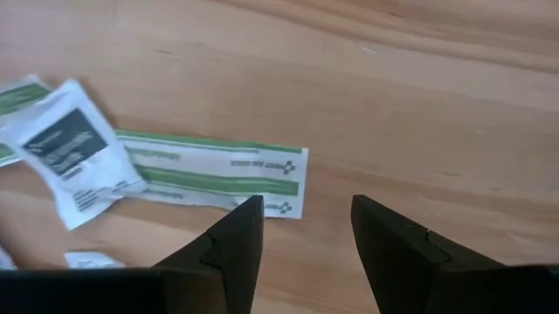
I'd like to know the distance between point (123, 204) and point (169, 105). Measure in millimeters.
About 60 millimetres, straight-line.
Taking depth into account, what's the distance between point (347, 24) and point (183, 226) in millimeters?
approx 119 millimetres
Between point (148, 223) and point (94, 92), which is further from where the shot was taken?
It would be point (148, 223).
